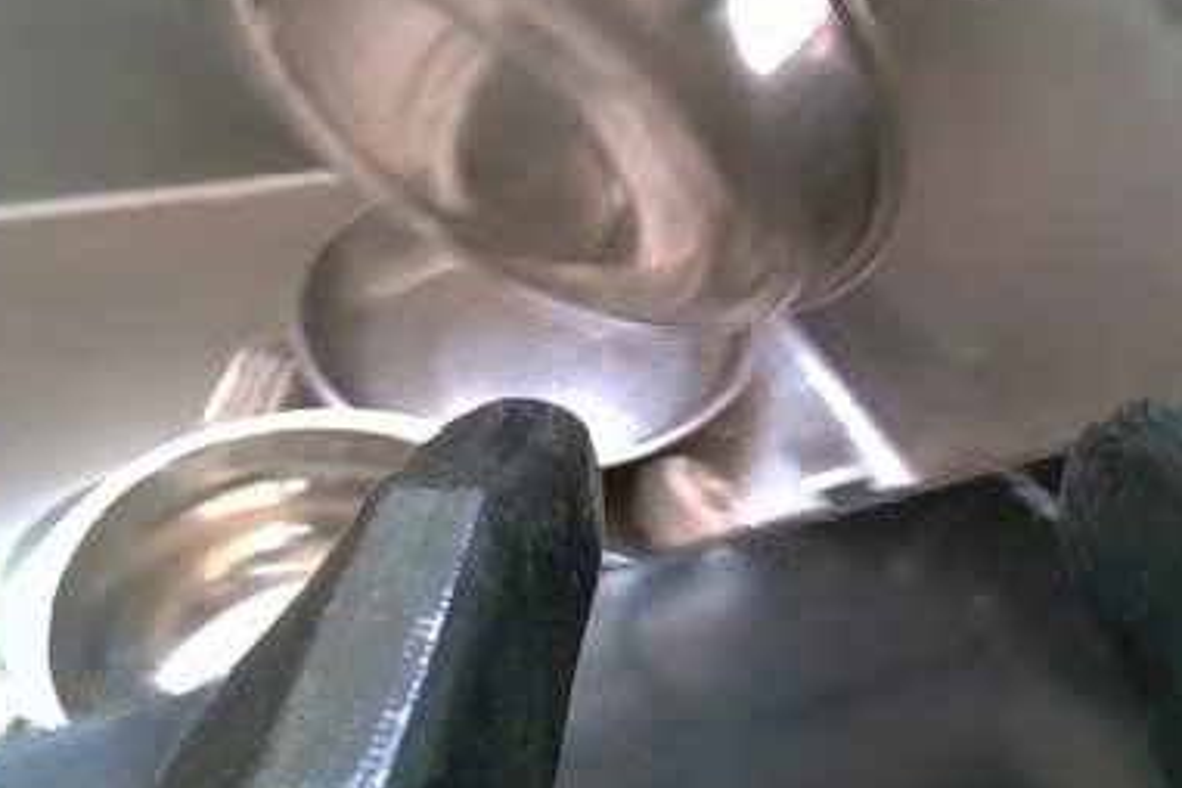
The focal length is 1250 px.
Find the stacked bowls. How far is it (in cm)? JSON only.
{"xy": [224, 544], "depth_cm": 39.3}
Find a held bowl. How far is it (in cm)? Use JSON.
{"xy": [535, 94], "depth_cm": 21.7}
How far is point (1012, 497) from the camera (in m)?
0.152
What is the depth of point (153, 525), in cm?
38.5
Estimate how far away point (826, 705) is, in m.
0.124
